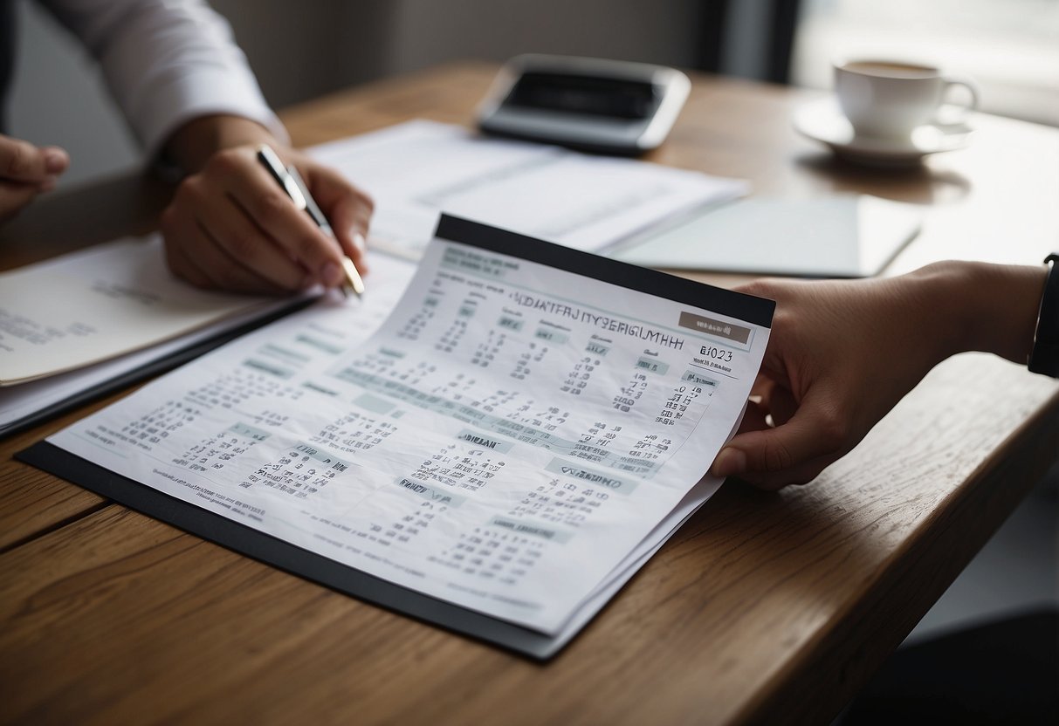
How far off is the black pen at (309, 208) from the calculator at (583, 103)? 33.6cm
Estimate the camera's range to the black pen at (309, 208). 81.1cm
